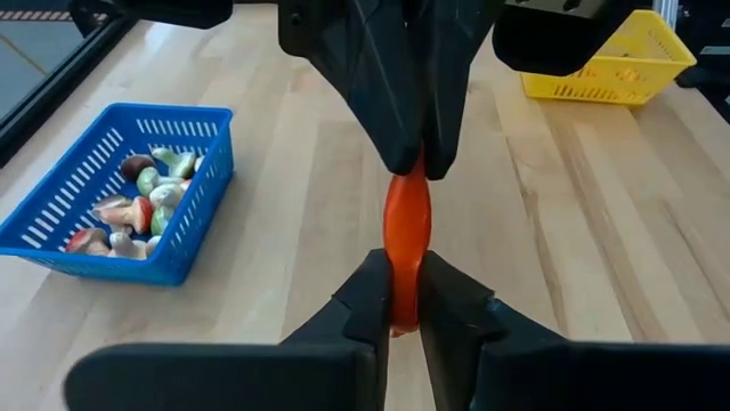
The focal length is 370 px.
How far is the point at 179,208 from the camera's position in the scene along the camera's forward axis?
9.62 inches

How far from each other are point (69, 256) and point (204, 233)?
0.298ft

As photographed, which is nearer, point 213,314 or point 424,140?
point 424,140

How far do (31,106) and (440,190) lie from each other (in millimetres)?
430

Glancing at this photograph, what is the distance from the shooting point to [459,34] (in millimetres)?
96

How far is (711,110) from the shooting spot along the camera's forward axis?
0.390 meters

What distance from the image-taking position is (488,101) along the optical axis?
406mm

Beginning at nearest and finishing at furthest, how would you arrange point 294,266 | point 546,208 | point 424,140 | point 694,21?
point 424,140
point 294,266
point 546,208
point 694,21

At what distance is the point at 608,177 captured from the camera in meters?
0.334

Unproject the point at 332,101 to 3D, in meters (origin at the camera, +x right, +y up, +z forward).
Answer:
(-0.039, 0.120, 0.410)

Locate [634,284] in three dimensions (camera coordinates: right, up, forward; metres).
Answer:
(0.195, -0.055, 0.268)

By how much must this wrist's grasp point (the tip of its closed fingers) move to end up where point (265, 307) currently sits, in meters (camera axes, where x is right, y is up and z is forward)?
(-0.083, -0.051, 0.152)

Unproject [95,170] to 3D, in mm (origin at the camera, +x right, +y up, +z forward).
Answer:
(-223, 31, 300)

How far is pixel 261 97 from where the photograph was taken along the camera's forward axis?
41.7 centimetres

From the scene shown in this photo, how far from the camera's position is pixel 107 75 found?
1.475 feet

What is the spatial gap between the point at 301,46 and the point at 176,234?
17.2 centimetres

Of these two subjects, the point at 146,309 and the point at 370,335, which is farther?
the point at 146,309

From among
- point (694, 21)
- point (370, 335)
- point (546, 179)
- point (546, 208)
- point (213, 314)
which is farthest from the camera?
point (694, 21)

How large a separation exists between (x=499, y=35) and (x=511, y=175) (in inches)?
7.80

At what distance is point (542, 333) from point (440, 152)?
0.045 metres

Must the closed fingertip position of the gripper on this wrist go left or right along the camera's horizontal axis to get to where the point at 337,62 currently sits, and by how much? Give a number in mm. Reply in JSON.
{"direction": "left", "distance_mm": 20}

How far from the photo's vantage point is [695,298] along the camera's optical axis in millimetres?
261

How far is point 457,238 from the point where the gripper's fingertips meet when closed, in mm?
196

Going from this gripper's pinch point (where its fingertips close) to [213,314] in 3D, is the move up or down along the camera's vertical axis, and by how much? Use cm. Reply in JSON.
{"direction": "down", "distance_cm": 5.5}

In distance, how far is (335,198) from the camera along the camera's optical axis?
0.324 meters

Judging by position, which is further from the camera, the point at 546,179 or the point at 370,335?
the point at 546,179

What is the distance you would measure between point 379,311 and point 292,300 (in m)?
0.208
